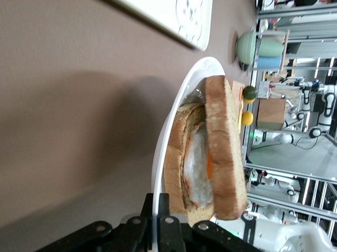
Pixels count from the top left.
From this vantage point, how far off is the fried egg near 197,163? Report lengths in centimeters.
19.3 cm
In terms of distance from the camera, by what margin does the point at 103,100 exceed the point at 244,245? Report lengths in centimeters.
8.8 cm
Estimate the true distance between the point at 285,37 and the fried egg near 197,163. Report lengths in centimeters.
103.5 cm
